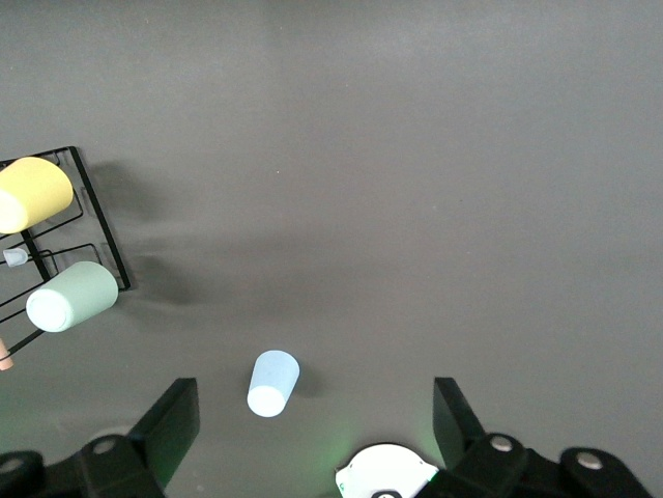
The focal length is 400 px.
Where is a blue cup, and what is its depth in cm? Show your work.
Location: (274, 383)
Endpoints: (261, 416), (283, 350)
Size in the image = √((283 − 261)² + (416 − 350)²) = 70 px
Physical size ≈ 11.1 cm
Depth = focal length × physical size ÷ size in the image = 400 × 11.1 ÷ 70 = 63.4 cm
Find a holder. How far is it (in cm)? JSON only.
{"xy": [95, 223], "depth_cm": 60.7}
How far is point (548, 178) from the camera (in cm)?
54.5
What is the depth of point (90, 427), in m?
0.747
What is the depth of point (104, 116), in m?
0.552
